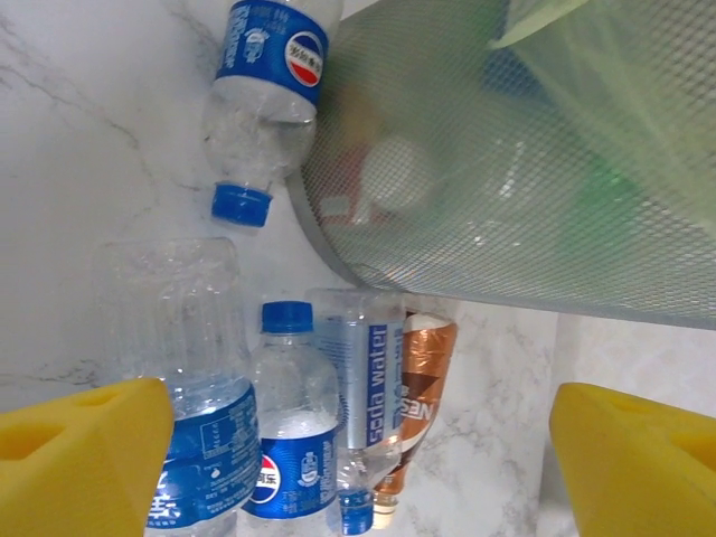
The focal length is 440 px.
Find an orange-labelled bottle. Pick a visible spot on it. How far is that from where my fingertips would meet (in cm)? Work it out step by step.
Where the fingertips would meet: at (361, 403), depth ≈ 9.5 cm
Orange-labelled bottle: at (423, 392), depth ≈ 31.7 cm
Ahead = object depth − fingertip depth = 31.7 − 9.5 = 22.2 cm
Right of the fingertips ≈ 4.7 cm
Down from the fingertips ≈ 6.1 cm
Total distance = √(ahead² + right² + down²) = √(22.2² + 4.7² + 6.1²) = 23.5 cm
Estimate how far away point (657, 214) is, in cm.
16.0
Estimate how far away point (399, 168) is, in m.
0.229
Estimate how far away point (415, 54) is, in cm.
21.5
